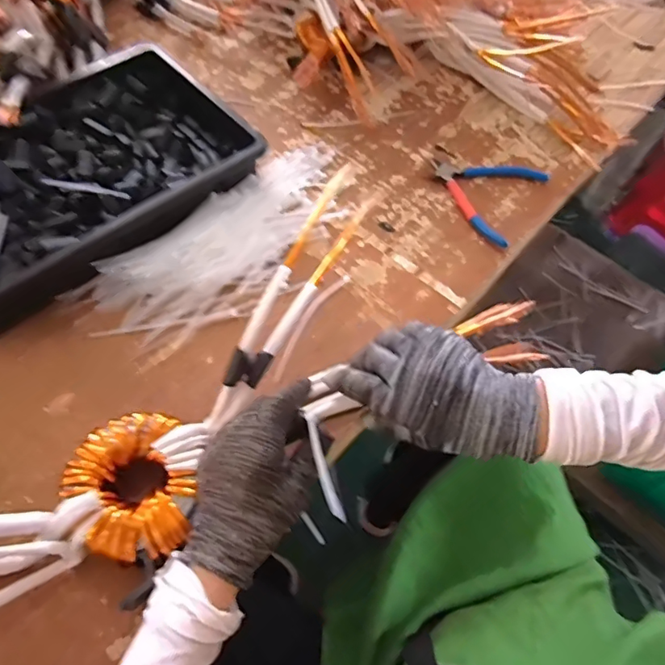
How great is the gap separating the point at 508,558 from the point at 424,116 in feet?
1.863

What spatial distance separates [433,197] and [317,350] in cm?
25.3

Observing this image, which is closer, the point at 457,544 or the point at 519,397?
the point at 519,397

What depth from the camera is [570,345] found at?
1.219 meters

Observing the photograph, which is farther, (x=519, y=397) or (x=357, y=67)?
(x=357, y=67)

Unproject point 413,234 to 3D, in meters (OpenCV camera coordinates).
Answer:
(0.095, -0.115, 0.601)

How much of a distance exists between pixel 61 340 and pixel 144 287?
96mm

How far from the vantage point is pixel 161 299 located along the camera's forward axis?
52.5 centimetres

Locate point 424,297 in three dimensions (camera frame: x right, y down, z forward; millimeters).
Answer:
(99, -38, 555)

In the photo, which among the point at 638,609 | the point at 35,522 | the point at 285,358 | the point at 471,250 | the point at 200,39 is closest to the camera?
the point at 35,522

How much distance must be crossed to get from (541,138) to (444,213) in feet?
0.658

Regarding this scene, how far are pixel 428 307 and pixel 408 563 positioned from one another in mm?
303

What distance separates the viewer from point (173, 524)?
0.390 metres

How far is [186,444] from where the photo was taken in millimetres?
420

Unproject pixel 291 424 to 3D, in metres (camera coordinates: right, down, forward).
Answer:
(-0.030, 0.069, 0.384)

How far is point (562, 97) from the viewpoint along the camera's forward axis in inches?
26.90

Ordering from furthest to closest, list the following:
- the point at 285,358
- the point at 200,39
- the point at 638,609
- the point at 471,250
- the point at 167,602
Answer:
the point at 638,609 > the point at 200,39 > the point at 471,250 > the point at 285,358 > the point at 167,602

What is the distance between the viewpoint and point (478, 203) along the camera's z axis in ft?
2.058

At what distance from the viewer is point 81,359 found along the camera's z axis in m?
0.505

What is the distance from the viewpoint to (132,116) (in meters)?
0.638

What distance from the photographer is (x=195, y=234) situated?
0.553 meters

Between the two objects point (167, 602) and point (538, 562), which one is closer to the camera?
point (167, 602)

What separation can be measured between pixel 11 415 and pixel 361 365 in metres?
0.338
